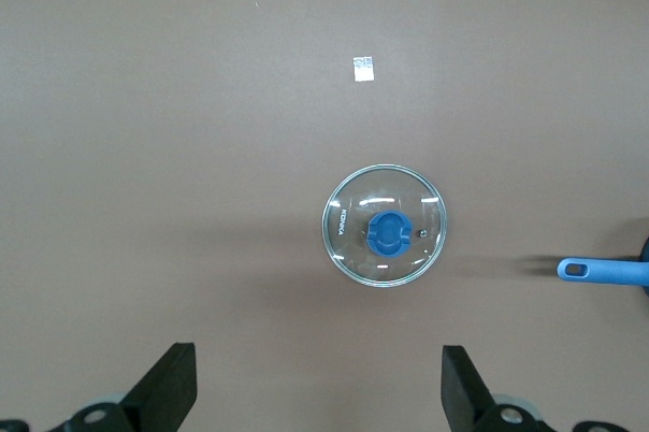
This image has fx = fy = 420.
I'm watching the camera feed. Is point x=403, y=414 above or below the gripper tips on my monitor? below
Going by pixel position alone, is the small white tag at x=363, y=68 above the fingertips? yes
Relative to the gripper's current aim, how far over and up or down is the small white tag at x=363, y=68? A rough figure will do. 31mm right and 196mm up
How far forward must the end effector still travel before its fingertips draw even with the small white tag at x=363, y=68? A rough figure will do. 402mm
